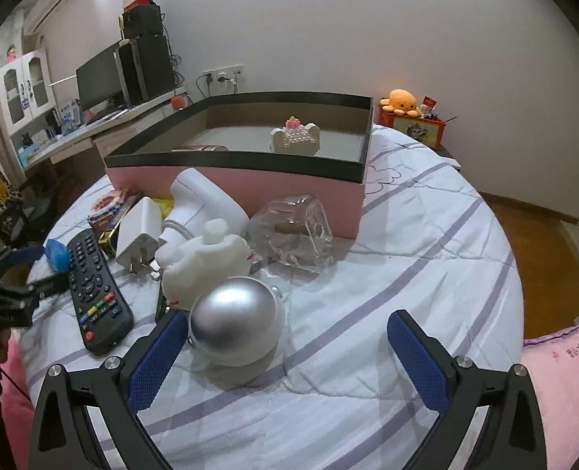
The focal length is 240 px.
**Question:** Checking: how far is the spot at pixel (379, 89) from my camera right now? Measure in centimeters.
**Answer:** 107.0

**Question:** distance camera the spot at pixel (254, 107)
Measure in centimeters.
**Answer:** 35.0

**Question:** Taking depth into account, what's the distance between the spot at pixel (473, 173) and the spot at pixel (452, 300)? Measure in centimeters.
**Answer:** 170.1

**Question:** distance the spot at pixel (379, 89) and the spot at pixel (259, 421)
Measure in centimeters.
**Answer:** 141.2

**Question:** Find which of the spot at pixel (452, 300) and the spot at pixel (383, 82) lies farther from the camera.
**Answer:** spot at pixel (383, 82)

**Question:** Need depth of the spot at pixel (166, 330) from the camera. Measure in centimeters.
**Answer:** 8.5

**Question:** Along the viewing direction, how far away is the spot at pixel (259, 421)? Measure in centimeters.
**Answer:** 8.4

